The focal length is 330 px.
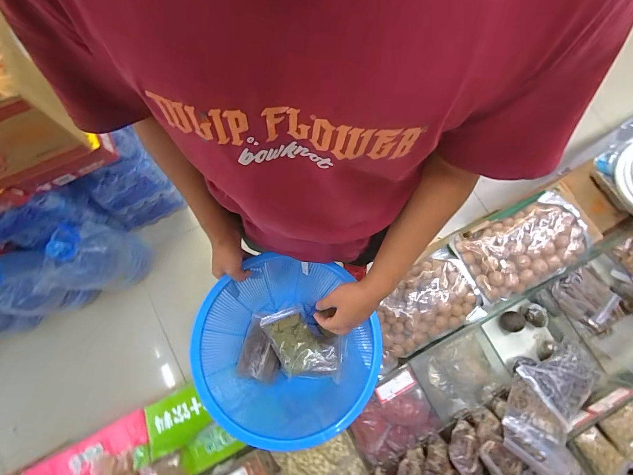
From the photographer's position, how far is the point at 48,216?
1.06m

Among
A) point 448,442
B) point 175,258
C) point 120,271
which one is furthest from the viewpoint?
point 175,258

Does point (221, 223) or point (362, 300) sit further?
point (221, 223)

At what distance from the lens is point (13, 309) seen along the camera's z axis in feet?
3.57

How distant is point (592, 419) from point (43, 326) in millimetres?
2028

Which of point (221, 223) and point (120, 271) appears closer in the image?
point (221, 223)

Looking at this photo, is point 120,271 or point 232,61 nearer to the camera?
point 232,61

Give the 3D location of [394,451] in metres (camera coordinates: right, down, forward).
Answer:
(0.178, 0.486, 0.740)

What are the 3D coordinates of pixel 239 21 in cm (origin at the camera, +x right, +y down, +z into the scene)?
(-4.5, -12.7, 19.1)

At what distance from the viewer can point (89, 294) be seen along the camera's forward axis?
4.458ft

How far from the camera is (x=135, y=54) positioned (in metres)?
0.22

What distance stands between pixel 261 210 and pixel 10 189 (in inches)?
34.25

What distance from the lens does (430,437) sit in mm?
728

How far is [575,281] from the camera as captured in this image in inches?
33.93

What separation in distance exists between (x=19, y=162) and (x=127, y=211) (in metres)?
0.53

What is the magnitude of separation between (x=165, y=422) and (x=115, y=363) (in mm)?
1461

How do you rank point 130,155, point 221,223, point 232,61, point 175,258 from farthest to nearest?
point 175,258 → point 130,155 → point 221,223 → point 232,61

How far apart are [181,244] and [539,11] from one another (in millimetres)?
1496

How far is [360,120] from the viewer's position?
0.24 m

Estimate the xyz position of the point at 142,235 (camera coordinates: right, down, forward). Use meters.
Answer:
(-0.777, -0.011, 1.450)

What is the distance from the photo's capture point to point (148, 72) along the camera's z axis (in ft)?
0.76

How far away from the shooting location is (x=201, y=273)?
1478 millimetres

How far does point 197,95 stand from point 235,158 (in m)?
0.07
